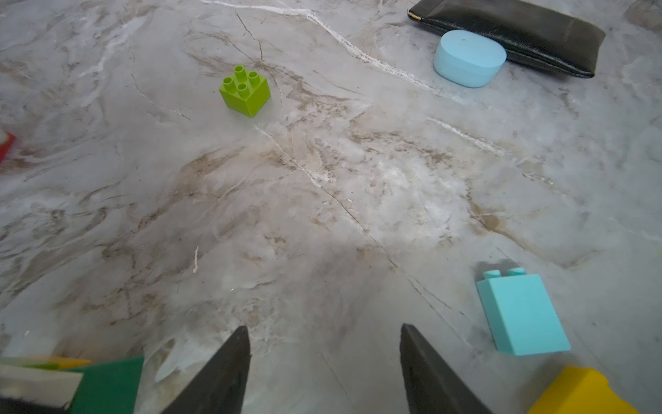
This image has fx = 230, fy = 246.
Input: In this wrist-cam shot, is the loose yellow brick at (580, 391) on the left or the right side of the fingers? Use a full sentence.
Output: Relative to the gripper, the loose yellow brick at (580, 391) is on the right.
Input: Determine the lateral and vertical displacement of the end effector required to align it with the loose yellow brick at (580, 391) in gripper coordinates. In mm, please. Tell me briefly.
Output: Go 131 mm right and 45 mm down.
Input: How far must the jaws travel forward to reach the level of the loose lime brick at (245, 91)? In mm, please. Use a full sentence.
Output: The remaining forward travel before the fingers are even with the loose lime brick at (245, 91) is 159 mm.
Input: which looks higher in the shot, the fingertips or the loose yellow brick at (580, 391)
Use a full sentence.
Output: In the shot, the fingertips appear higher than the loose yellow brick at (580, 391).
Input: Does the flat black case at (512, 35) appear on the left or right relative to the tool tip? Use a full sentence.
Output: In this image, the flat black case at (512, 35) sits on the gripper's right.
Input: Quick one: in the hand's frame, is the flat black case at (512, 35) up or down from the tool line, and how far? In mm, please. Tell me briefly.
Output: Go 124 mm up.
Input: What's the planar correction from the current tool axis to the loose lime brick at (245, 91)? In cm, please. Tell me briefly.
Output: You'd move 7.2 cm left and 8.1 cm up.
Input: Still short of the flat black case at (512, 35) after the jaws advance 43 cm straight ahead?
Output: Nope.
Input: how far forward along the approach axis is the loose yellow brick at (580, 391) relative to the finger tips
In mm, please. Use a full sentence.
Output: In the pointing direction, the distance still to close between the jaws and the loose yellow brick at (580, 391) is 6 mm.
